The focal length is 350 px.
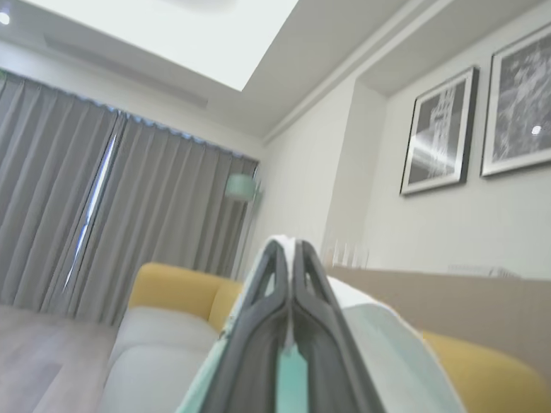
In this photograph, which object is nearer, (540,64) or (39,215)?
(540,64)

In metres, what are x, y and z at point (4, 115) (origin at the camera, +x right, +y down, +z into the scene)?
(-2.452, -0.824, 3.179)

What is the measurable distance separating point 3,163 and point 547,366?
395.4cm

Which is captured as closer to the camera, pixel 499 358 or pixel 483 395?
pixel 483 395

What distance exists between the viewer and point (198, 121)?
12.476 feet

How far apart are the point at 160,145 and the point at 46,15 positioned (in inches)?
54.70

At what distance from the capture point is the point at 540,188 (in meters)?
1.219

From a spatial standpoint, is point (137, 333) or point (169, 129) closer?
point (137, 333)

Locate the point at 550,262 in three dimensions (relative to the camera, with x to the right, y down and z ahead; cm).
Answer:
(93.0, 18.7, 110.7)

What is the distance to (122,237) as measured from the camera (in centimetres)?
338.9

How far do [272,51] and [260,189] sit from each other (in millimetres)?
1406

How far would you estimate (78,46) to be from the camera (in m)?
3.175

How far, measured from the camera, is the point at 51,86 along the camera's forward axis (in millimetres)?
3340

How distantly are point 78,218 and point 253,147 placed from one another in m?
1.913

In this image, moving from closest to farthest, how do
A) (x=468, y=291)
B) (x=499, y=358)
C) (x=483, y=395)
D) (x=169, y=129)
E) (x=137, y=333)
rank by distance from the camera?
(x=483, y=395) < (x=499, y=358) < (x=468, y=291) < (x=137, y=333) < (x=169, y=129)

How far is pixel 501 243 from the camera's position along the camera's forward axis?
1294 mm

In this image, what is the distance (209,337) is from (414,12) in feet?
6.761

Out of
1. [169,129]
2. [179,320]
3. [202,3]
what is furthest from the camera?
[169,129]

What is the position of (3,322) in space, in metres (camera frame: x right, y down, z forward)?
(-1.946, 0.832, 2.433)

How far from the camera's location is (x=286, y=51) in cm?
258.5

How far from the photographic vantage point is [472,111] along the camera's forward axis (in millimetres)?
1631

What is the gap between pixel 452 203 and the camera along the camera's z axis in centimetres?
158.2

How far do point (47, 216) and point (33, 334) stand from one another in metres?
1.233
